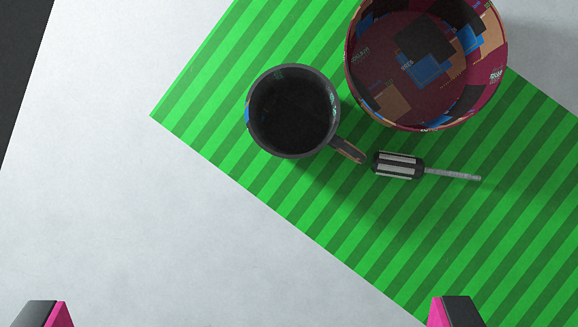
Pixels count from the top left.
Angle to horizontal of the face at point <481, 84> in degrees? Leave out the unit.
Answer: 83
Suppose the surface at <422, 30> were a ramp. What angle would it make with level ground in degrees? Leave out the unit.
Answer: 0
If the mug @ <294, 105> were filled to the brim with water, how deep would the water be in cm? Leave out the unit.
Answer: 7.9
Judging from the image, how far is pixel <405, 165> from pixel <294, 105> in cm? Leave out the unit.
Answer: 12.5
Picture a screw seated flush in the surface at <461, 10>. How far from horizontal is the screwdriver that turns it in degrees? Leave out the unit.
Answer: 8
